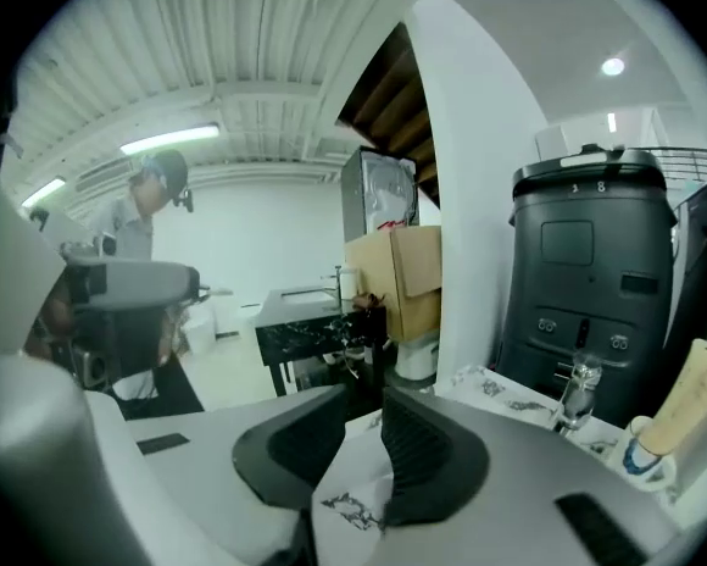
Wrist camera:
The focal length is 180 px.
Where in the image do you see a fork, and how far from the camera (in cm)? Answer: I can't tell, because I don't see any fork.
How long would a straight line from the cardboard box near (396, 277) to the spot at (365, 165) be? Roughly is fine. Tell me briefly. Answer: 112 centimetres
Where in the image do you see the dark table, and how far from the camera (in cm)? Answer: (306, 326), 62 centimetres
